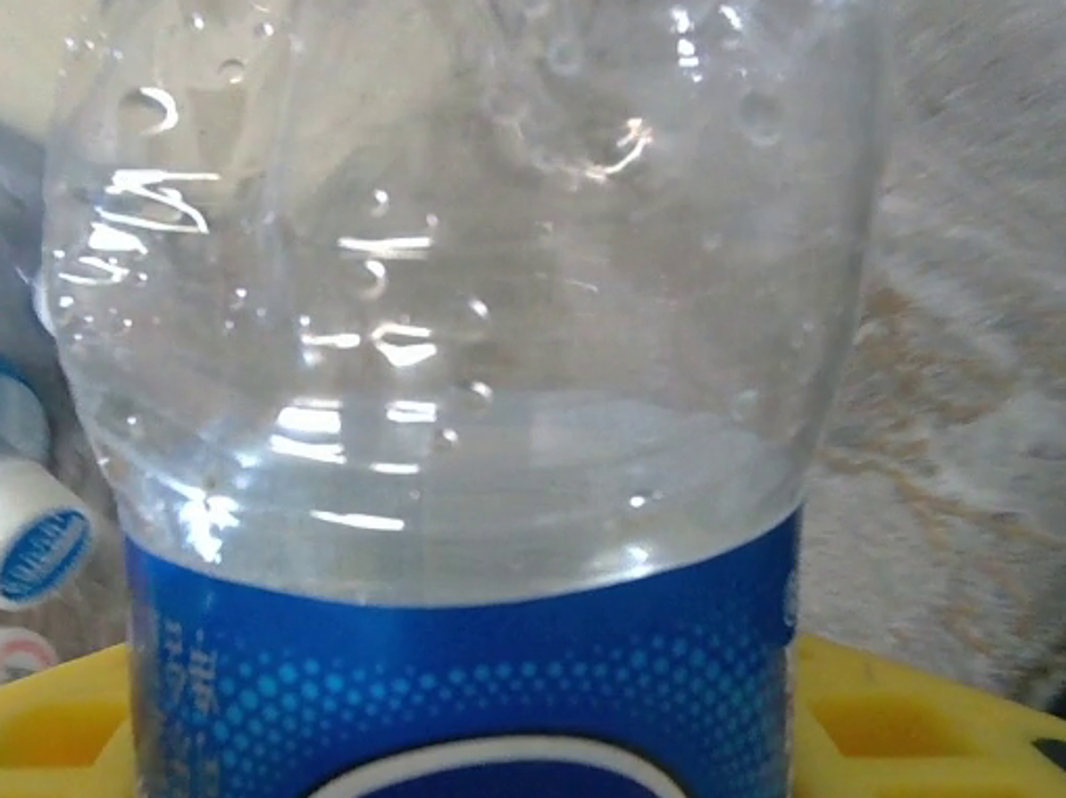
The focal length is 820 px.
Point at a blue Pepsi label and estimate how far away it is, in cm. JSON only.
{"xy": [611, 715], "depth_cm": 5.1}
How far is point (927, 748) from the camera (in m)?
0.068
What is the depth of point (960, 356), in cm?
17.5
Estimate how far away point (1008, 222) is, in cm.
18.0
